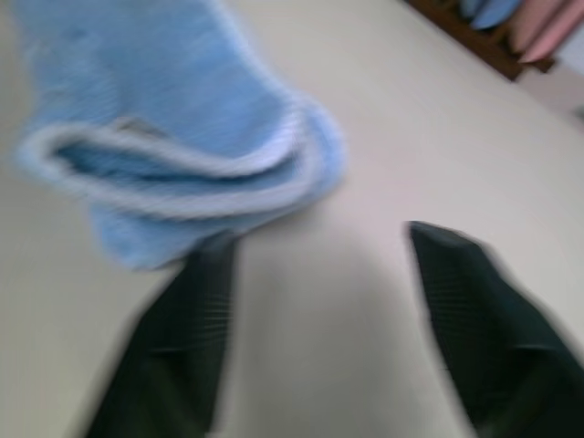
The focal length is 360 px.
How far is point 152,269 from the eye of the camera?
12.1cm

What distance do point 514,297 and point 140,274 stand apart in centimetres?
10.9

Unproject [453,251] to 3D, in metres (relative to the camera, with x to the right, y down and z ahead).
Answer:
(0.036, 0.007, 0.078)

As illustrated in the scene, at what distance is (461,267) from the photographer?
0.07 metres

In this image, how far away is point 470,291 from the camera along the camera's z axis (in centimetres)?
7.0

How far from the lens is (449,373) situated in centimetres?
7.8

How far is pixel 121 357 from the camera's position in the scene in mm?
63

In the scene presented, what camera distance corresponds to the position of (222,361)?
0.262ft

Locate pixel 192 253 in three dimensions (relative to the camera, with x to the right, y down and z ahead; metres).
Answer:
(-0.021, 0.007, 0.078)

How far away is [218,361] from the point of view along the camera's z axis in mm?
76

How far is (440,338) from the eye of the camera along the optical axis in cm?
8.3

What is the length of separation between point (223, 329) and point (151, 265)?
5.0cm

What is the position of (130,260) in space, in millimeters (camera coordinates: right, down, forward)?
(-53, 14, 122)

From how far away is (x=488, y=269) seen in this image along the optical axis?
0.07 meters
